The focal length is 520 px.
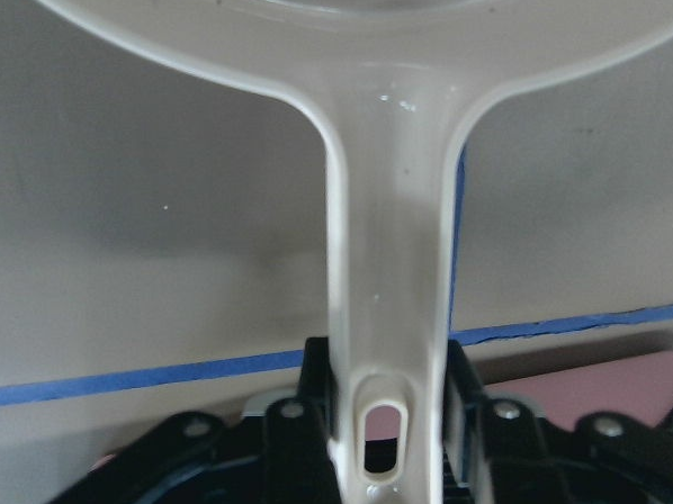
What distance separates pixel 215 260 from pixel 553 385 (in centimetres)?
17.7

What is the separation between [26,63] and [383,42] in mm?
112

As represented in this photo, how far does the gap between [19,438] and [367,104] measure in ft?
0.668

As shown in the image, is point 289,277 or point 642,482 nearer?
point 642,482

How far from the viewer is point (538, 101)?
0.651 ft

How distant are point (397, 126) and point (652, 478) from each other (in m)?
0.101

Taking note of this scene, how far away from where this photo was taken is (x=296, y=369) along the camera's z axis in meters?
0.232

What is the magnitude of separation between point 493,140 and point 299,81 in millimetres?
98

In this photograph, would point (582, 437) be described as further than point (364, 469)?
No

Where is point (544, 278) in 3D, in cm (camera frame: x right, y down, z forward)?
(9.3, 1.2, 23.3)

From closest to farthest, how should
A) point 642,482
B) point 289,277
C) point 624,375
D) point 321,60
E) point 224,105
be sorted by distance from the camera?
point 642,482, point 321,60, point 224,105, point 289,277, point 624,375

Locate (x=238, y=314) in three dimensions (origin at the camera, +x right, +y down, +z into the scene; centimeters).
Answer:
(-4.1, 2.6, 21.5)

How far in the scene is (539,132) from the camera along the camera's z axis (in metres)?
0.203

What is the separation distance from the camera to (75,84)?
0.170m

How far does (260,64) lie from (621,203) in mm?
169

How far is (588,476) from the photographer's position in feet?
0.333

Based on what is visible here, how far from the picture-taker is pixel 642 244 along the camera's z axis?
0.233 metres

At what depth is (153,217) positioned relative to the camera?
192 millimetres

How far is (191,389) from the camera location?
0.229 meters

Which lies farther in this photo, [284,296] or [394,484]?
[284,296]

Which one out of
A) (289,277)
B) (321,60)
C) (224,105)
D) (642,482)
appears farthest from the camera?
(289,277)

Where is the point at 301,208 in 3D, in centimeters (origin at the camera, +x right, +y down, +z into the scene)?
(-1.4, -1.7, 20.0)

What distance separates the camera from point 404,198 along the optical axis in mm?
148
